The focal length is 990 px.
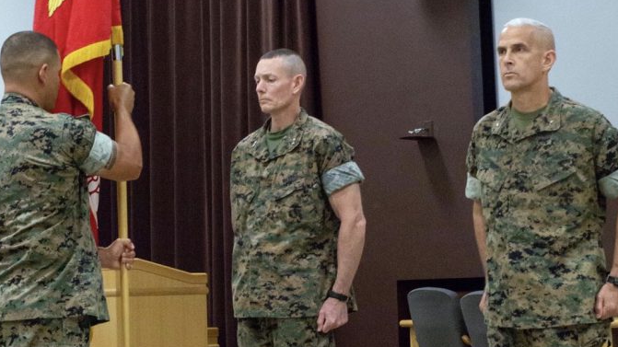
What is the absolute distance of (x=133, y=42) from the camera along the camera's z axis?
6.71 m

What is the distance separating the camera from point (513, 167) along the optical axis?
2907 mm

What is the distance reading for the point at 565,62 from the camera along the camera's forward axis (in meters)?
4.72

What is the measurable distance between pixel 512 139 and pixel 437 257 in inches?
88.0

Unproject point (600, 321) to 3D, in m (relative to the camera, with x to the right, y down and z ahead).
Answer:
(0.81, 0.41, 2.75)

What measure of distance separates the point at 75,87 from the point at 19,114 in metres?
1.03

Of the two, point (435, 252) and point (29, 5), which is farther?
point (29, 5)

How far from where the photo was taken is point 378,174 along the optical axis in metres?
5.40

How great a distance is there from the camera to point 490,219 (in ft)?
9.69

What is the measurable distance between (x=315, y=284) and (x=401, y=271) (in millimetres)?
2073

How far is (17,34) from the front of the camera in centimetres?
301

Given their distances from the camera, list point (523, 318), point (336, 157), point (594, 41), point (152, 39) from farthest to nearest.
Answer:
1. point (152, 39)
2. point (594, 41)
3. point (336, 157)
4. point (523, 318)

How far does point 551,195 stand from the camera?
283 centimetres

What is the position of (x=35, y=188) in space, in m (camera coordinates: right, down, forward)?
(-0.76, 0.04, 2.77)

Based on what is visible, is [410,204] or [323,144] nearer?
[323,144]

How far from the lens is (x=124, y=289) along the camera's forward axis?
3.78m

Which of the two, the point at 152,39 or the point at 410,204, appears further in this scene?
the point at 152,39

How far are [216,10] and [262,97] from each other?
9.69 ft

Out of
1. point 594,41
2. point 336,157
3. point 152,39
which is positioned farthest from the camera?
point 152,39

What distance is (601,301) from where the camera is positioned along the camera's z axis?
108 inches

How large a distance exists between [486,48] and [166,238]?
8.47 ft

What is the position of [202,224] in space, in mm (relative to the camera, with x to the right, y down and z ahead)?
(-679, 322, 6315)

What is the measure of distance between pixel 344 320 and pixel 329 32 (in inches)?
110
